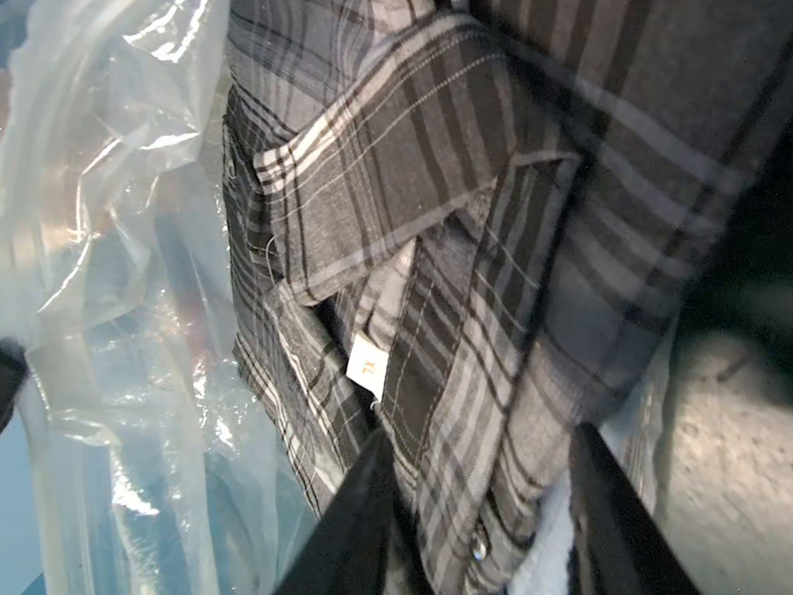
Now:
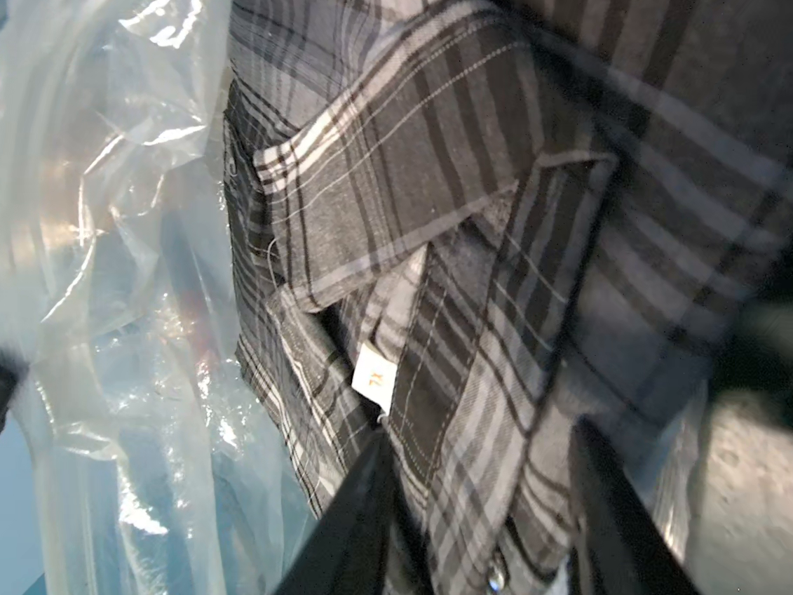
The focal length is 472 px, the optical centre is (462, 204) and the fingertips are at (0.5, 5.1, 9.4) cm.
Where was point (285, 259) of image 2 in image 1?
[283, 256]
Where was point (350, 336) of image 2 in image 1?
[344, 327]
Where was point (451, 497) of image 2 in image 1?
[438, 475]
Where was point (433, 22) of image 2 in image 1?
[420, 35]
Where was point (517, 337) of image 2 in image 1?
[496, 321]
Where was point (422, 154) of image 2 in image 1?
[410, 154]
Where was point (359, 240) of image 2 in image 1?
[353, 236]
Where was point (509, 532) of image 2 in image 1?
[489, 505]
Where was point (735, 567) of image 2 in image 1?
[698, 531]
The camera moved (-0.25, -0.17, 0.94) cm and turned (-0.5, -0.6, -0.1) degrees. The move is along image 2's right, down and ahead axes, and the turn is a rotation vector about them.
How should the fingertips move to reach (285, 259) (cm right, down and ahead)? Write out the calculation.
In image 1: (283, 256)
Lens distortion: small
Corrected for the turn = (283, 256) rotated by (0.5, 0.6, 0.1) degrees = (289, 251)
Shift in y = 251 − 259 = -8 px, too small to triangulate
Estimated depth ≈ 16.5 cm
Right of the camera = (x − centre x) × depth ÷ focal length = (285 − 462) × 16.5 ÷ 472 = -6.2 cm
Down from the camera = (y − centre y) × depth ÷ focal length = (259 − 204) × 16.5 ÷ 472 = 1.9 cm
Offset = (right, down, depth) − fingertips = (-6.2, 1.9, 16.5) − (0.5, 5.1, 9.4) = (-6.7, -3.2, 7.1) cm
If I closed now, would that point be between the fingertips? no
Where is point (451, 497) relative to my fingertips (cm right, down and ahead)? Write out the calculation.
In image 1: (438, 475)
Lens distortion: small
Corrected for the turn = (438, 475) rotated by (0.5, 0.6, 0.1) degrees = (443, 469)
Shift in y = 469 − 497 = -28 px
Pixels from centre = 469 − 204 = 265 px
Depth = (focal length × move down − pixels from centre × move ahead) ÷ shift = (472 × (-0.17) − 265 × 0.94) ÷ (-28) = (-80.24 − 249.1) ÷ (-28) = -329.34 ÷ (-28) = 11.8 cm
Right of the camera ≈ -0.3 cm
Down from the camera ≈ 6.8 cm
Offset = (right, down, depth) − fingertips = (-0.3, 6.8, 11.8) − (0.5, 5.1, 9.4) = (-0.8, 1.7, 2.4) cm
If I closed now, would that point be between the fingertips? no
